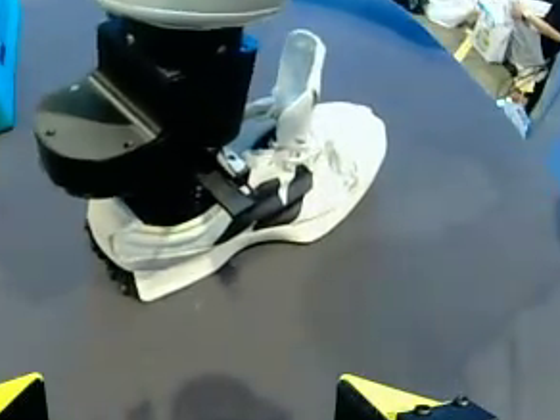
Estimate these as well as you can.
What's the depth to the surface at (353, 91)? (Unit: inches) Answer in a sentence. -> The depth of the surface at (353, 91) is 19.5 inches.
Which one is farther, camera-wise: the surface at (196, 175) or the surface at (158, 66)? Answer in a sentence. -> Checking the surface at (196, 175) against the surface at (158, 66), the farther from the camera turns out to be the surface at (196, 175).
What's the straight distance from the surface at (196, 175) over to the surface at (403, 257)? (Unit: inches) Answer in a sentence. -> A string stretched from the surface at (196, 175) to the surface at (403, 257) would measure 9.0 inches.
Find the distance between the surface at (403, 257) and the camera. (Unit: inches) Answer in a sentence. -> The scene depth at the surface at (403, 257) is 14.8 inches.
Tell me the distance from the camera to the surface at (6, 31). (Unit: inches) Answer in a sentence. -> The surface at (6, 31) lies at roughly 17.9 inches from the camera.
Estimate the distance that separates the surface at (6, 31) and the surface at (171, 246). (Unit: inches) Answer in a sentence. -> The surface at (6, 31) and the surface at (171, 246) sit about 18.2 inches from each other.
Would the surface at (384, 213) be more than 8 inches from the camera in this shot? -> Yes
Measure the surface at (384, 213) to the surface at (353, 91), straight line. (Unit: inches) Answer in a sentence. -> The distance of the surface at (384, 213) from the surface at (353, 91) is about 7.1 inches.
